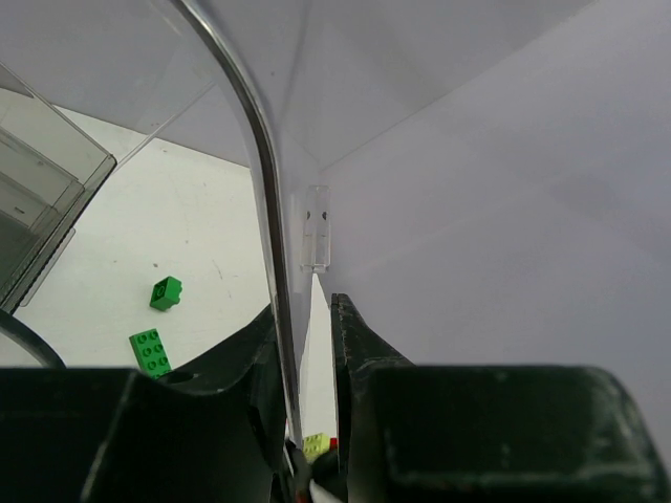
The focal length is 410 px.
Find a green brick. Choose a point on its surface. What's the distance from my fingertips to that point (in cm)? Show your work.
Where the fingertips would meet: at (312, 301), depth ≈ 14.9 cm
Green brick: at (148, 346), depth ≈ 47.2 cm
Ahead = object depth - fingertip depth = 47.2 - 14.9 = 32.3 cm
Right of the fingertips ≈ -20.1 cm
Down from the fingertips ≈ 8.8 cm
Straight-line distance = sqrt(ahead^2 + right^2 + down^2) = sqrt(32.3^2 + (-20.1)^2 + 8.8^2) = 39.0 cm
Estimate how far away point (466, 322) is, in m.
0.77
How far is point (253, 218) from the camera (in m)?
0.76
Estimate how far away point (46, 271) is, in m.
0.41
